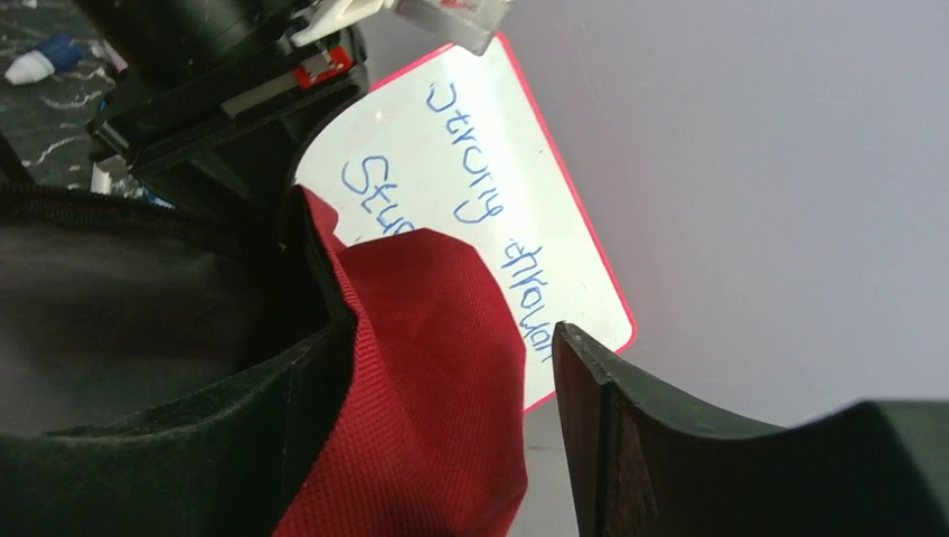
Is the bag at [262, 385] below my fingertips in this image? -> yes
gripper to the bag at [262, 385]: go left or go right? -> left
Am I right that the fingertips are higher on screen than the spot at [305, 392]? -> yes
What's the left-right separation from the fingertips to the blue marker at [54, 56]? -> 30 centimetres left
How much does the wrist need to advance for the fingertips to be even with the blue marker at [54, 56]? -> roughly 28 centimetres
